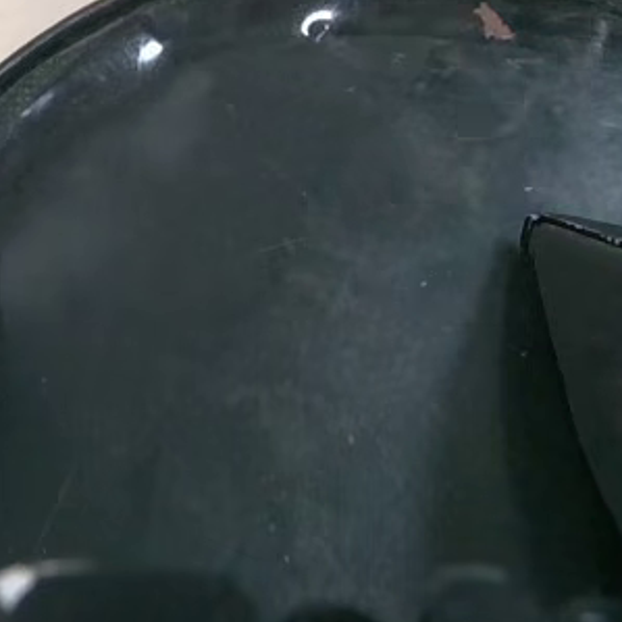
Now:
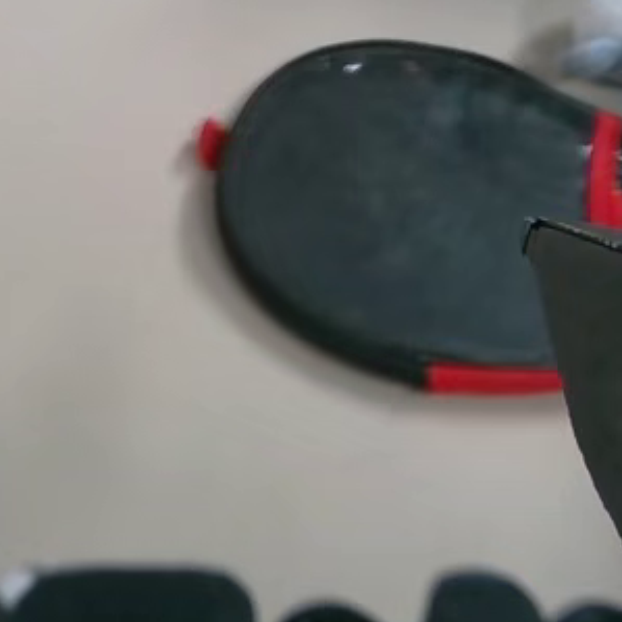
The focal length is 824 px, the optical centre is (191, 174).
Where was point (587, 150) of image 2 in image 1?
out of view
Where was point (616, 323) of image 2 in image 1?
on the gripper
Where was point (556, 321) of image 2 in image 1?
on the gripper
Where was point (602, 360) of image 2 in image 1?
on the gripper
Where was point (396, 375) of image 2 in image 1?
out of view
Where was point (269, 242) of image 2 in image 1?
out of view
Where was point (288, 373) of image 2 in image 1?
out of view
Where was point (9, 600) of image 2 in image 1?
on the gripper
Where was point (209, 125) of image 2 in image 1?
out of view
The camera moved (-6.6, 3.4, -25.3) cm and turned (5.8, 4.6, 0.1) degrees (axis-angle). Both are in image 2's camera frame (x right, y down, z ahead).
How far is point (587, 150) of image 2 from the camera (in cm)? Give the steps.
Same point in image 1: out of view, so can't triangulate
Estimated depth ≈ 33.7 cm
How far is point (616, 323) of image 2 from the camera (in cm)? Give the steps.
Same point in image 1: it moves with the camera, so can't triangulate
Estimated depth ≈ 8.3 cm
